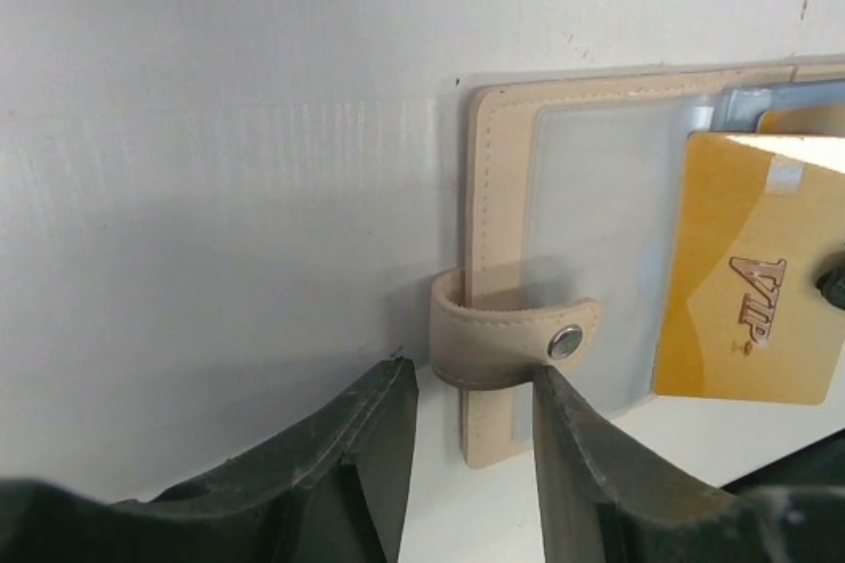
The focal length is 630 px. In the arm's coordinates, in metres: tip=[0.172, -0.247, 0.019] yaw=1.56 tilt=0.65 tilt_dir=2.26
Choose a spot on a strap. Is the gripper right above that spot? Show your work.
Strap: pixel (480, 348)
Going straight down, the gripper lands at: (470, 370)
Offset right in the image ≈ 0.002 m
Offset up in the image ≈ 0.007 m
Image right, in the arm's axes = (cos(yaw), sin(yaw)) = (cos(1.56), sin(1.56)) = (0.011, 1.000)
Image up, in the arm's axes = (-sin(yaw), cos(yaw)) = (-1.000, 0.011)
Move = offset right × image right + offset up × image up = 0.002 × (0.011, 1.000) + 0.007 × (-1.000, 0.011) = (-0.007, 0.002) m
Goal = tip + move = (0.172, -0.247) + (-0.007, 0.002) = (0.165, -0.245) m
Length of the move = √((-0.007)² + 0.002²) = 0.007 m
Lined up (within 0.02 m)? 0.007 < 0.02, so yes
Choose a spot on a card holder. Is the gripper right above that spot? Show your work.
Card holder: pixel (573, 161)
Going straight down, the gripper lands at: (470, 370)
Offset right in the image ≈ 0.034 m
Offset up in the image ≈ 0.043 m
Image right, in the arm's axes = (cos(yaw), sin(yaw)) = (cos(1.56), sin(1.56)) = (0.011, 1.000)
Image up, in the arm's axes = (-sin(yaw), cos(yaw)) = (-1.000, 0.011)
Move = offset right × image right + offset up × image up = 0.034 × (0.011, 1.000) + 0.043 × (-1.000, 0.011) = (-0.043, 0.034) m
Goal = tip + move = (0.172, -0.247) + (-0.043, 0.034) = (0.129, -0.213) m
Length of the move = √((-0.043)² + 0.034²) = 0.055 m
Lined up (within 0.02 m)? 0.055 ≥ 0.02, so no
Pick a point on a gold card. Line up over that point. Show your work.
Gold card: pixel (778, 208)
Going straight down, the gripper lands at: (470, 370)
Offset right in the image ≈ 0.096 m
Offset up in the image ≈ 0.026 m
Image right, in the arm's axes = (cos(yaw), sin(yaw)) = (cos(1.56), sin(1.56)) = (0.011, 1.000)
Image up, in the arm's axes = (-sin(yaw), cos(yaw)) = (-1.000, 0.011)
Move = offset right × image right + offset up × image up = 0.096 × (0.011, 1.000) + 0.026 × (-1.000, 0.011) = (-0.025, 0.096) m
Goal = tip + move = (0.172, -0.247) + (-0.025, 0.096) = (0.147, -0.151) m
Length of the move = √((-0.025)² + 0.096²) = 0.099 m
Lined up to begin with (within 0.02 m)? 0.099 ≥ 0.02, so no
